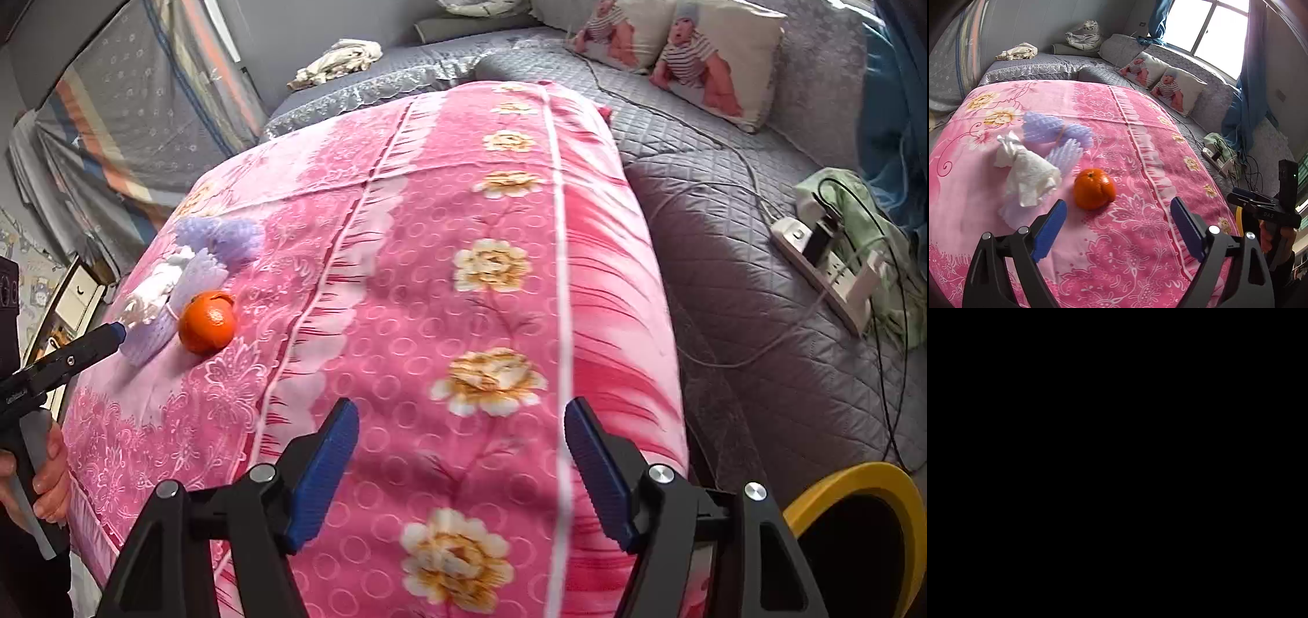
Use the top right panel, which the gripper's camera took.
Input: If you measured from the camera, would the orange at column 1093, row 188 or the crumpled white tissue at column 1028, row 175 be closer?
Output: crumpled white tissue
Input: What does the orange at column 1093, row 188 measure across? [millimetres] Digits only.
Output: 57
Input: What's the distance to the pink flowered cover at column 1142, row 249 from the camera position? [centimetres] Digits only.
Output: 16.8
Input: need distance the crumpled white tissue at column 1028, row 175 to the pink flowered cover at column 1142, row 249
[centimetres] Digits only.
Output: 16.4
